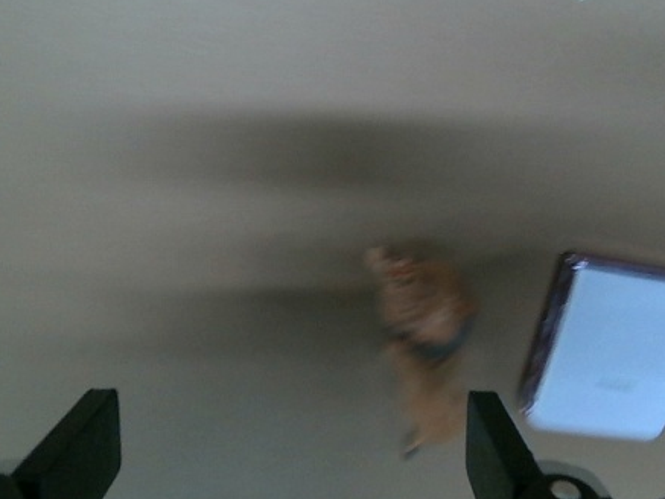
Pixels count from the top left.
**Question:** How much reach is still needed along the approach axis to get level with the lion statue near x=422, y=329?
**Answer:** About 4.9 cm.

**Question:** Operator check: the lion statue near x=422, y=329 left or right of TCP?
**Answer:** Right.

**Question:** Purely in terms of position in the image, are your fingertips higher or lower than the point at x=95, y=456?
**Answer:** Higher.

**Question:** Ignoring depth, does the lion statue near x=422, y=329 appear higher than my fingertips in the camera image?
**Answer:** Yes.

